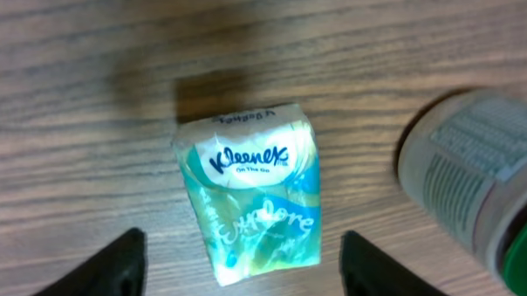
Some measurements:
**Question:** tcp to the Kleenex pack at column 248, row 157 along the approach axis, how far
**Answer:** 1.9 centimetres.

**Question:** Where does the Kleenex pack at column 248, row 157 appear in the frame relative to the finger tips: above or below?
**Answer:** Above.

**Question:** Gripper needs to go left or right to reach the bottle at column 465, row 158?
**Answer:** Right.

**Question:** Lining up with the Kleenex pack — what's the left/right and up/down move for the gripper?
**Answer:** Left 0.1 centimetres / up 2.3 centimetres.

